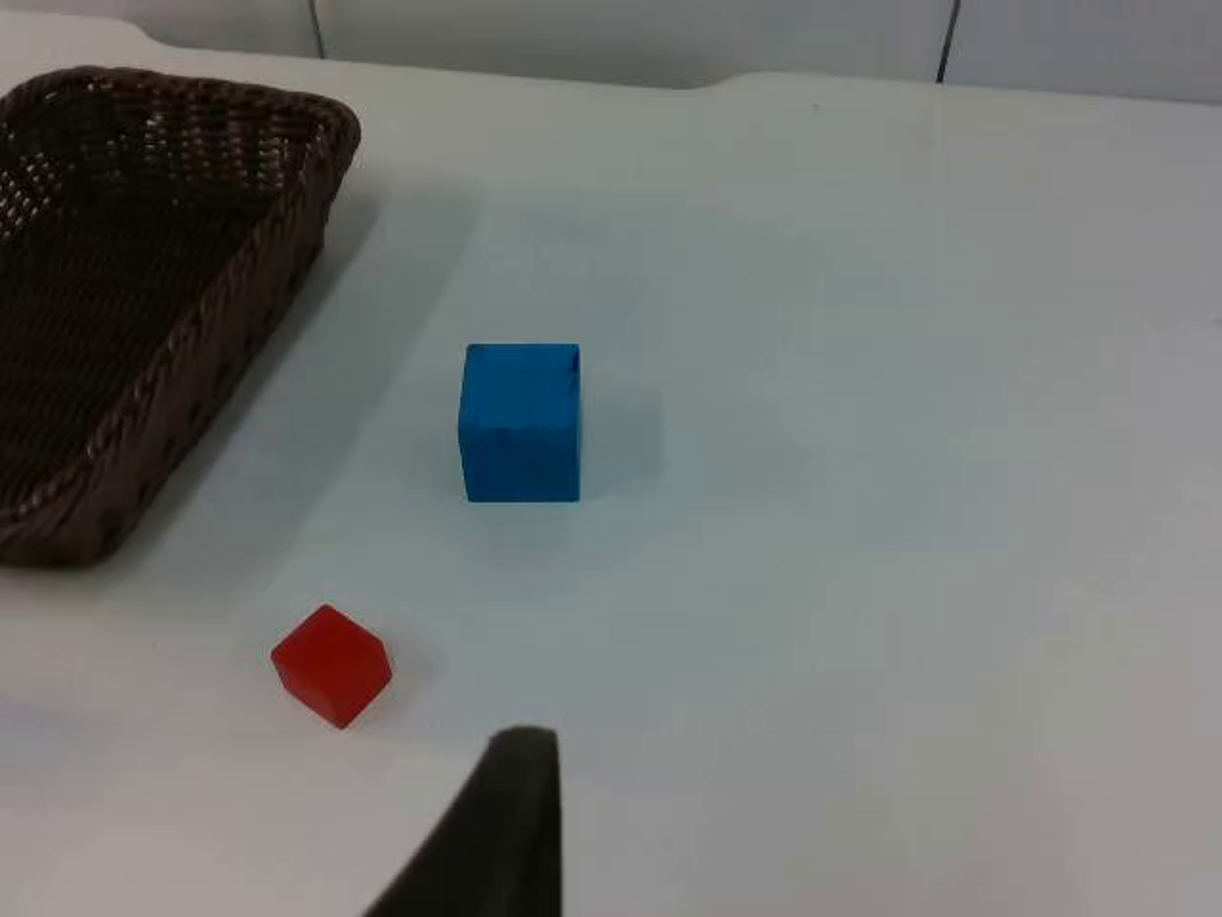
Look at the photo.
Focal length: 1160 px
### Which side edge of the image, left or right, would the basket at [167, 199] reach first if pushed sideways along the shortest route out?
Left.

### Is the x-value of the red block at [333, 663] larger than that of the small blue block at [520, 411] in the image?
No.

### Which way should I push the small blue block at [520, 411] to get it closer to the red block at [333, 663]: right or left, from the camera's view?
Left.

